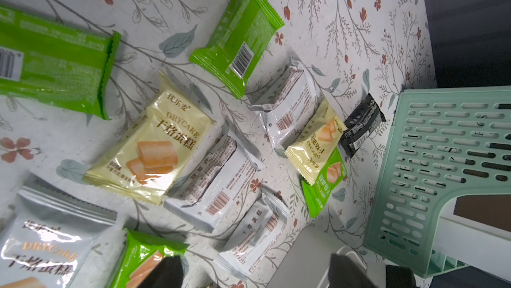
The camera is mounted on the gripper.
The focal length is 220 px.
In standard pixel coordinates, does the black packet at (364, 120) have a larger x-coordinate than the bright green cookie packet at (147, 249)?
Yes
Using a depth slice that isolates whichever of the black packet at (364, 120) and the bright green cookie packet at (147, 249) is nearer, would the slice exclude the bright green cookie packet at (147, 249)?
No
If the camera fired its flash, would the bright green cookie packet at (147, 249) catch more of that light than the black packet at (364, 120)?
Yes
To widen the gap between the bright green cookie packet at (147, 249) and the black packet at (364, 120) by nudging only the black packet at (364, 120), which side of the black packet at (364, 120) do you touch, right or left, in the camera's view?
Left
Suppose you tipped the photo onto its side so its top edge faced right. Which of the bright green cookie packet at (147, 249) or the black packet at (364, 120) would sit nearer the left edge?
The bright green cookie packet
